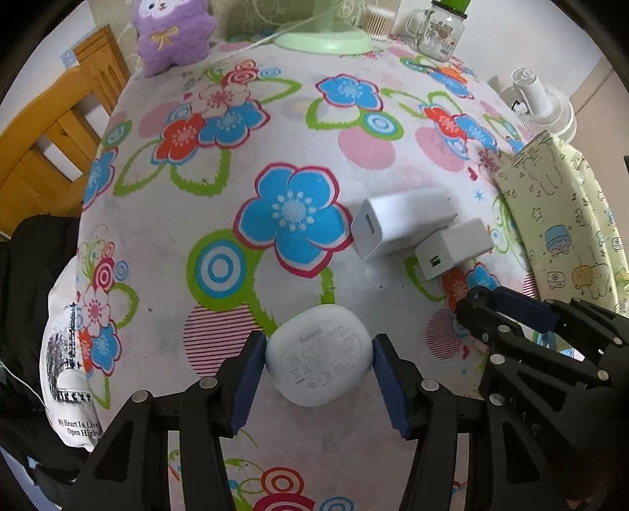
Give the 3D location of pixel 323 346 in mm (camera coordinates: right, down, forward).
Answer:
(3, 32, 106)

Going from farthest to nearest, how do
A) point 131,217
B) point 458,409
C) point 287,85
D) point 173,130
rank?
point 287,85 > point 173,130 > point 131,217 > point 458,409

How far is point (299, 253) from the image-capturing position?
16.4cm

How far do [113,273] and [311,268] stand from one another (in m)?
0.164

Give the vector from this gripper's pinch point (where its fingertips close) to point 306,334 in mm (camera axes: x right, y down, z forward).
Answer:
(-4, -8, -24)

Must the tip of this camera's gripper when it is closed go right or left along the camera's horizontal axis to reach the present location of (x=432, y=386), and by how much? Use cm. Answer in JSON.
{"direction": "right", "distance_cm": 4.1}

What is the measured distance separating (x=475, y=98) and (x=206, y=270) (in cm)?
46.9

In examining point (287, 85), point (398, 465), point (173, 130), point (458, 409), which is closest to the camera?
point (458, 409)

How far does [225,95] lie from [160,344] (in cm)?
26.2

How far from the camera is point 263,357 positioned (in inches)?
4.27

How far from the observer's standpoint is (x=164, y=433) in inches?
2.37

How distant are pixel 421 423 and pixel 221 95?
325 millimetres

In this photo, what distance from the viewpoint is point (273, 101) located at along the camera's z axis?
205 mm

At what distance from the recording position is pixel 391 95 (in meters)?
0.226

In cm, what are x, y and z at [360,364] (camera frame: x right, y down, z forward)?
(2.0, 4.2, 10.5)

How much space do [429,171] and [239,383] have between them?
224 millimetres

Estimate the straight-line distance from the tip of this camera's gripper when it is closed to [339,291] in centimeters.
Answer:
4.1

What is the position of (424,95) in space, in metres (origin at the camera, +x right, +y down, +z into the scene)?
(0.146, -0.243, 0.237)

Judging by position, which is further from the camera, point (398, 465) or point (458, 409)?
point (398, 465)

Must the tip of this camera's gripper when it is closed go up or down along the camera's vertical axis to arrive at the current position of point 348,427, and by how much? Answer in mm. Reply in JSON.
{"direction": "down", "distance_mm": 68}

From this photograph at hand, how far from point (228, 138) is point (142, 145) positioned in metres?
0.108

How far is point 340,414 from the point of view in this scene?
0.140 meters

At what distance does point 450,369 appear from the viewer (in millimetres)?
152

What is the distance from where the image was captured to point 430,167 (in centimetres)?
19.8

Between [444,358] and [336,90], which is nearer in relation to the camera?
[444,358]

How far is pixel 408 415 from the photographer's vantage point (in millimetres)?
65

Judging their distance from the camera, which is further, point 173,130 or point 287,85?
point 287,85
